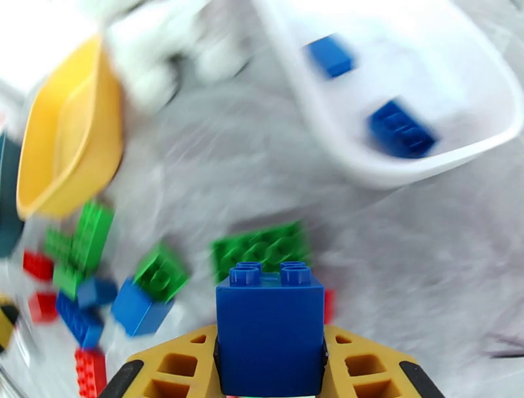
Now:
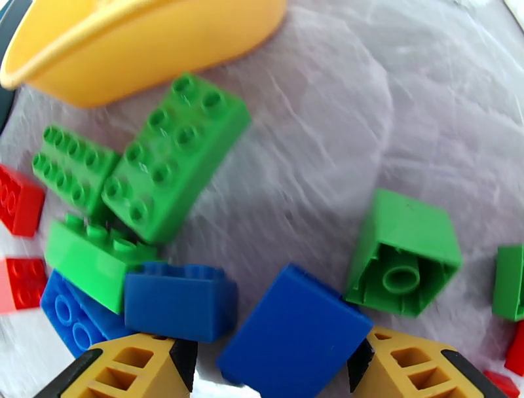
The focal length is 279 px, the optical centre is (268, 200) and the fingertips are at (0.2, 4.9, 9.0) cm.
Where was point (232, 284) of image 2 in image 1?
[106, 280]
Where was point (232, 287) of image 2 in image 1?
[107, 282]
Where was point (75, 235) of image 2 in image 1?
[62, 274]
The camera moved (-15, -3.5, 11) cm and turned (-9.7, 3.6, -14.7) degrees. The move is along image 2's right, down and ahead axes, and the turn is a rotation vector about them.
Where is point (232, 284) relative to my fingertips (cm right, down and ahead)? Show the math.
Match in image 1: (106, 280)
Lens distortion: too large to triangulate
Depth by eye ≈ 9.7 cm
Right of the camera = (x − centre x) × depth / focal length = (232 − 268) × 9.7 / 279 = -1.3 cm
Down from the camera = (y − centre y) × depth / focal length = (284 − 200) × 9.7 / 279 = 2.9 cm
Offset = (right, down, depth) − fingertips = (-1.3, 2.9, 9.7) − (0.2, 4.9, 9.0) = (-1.5, -2.0, 0.7) cm
Between the fingers? maybe
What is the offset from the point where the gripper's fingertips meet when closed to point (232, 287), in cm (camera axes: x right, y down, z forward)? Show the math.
Match in image 1: (107, 282)
Lens distortion: too large to triangulate
Depth by eye ≈ 9.8 cm
Right of the camera ≈ -1.3 cm
Down from the camera ≈ 3.2 cm
Offset = (right, down, depth) − fingertips = (-1.3, 3.2, 9.8) − (0.2, 4.9, 9.0) = (-1.5, -1.7, 0.8) cm
Between the fingers? maybe
